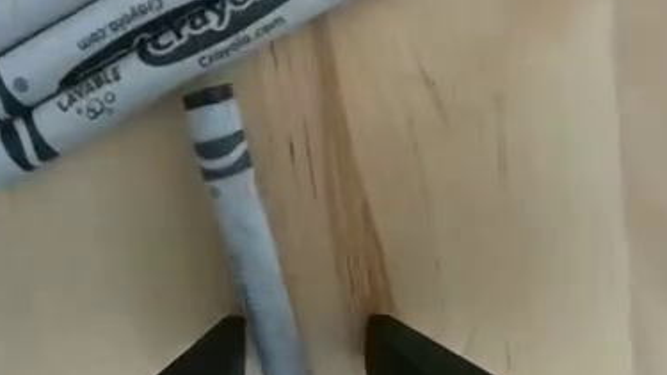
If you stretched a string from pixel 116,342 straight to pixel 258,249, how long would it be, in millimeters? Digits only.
34
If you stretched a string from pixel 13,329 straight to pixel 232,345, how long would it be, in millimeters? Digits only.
47
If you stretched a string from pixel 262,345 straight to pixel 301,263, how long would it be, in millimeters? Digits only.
17
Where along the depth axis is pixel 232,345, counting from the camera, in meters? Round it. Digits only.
0.09
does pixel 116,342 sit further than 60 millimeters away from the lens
yes
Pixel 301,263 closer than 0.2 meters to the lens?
yes
